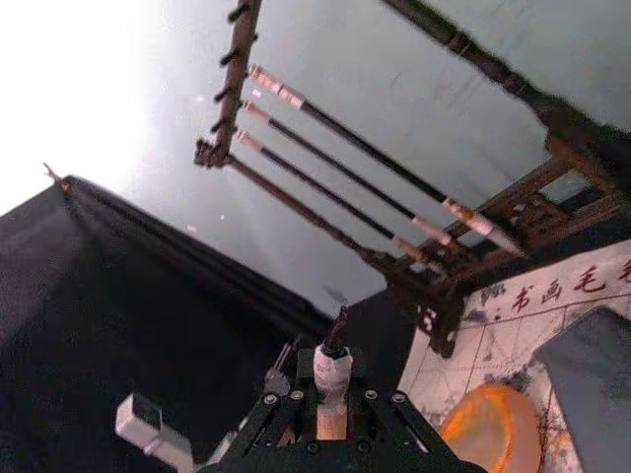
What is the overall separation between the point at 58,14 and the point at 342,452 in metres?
0.712

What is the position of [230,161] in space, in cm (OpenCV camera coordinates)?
(-9.2, -8.4, 43.0)

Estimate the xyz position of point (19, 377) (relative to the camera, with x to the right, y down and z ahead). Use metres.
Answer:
(-0.653, 0.314, 0.855)

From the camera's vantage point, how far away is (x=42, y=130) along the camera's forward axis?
946mm

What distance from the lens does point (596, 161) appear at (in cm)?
22.5

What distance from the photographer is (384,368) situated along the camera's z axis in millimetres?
572

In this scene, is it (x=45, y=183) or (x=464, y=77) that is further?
(x=45, y=183)

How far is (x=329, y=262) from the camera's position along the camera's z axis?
2.670ft

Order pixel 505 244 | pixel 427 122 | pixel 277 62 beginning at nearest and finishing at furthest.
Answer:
pixel 505 244 < pixel 427 122 < pixel 277 62

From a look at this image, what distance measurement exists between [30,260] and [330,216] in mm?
800

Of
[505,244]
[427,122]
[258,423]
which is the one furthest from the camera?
[427,122]

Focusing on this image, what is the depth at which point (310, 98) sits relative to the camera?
46.6cm

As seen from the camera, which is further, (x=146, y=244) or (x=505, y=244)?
(x=146, y=244)

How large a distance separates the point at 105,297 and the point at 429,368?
83.8cm

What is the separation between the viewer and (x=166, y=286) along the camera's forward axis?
40.44 inches

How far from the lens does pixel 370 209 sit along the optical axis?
58.1 cm

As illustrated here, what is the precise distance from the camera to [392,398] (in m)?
0.143

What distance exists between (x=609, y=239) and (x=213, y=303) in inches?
35.76

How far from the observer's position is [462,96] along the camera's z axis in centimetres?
37.3

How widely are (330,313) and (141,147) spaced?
0.623 meters

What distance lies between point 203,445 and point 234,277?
41.1 centimetres

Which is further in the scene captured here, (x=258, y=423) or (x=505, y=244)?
(x=505, y=244)

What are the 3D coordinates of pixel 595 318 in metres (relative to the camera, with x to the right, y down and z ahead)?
(0.150, 0.043, 0.204)
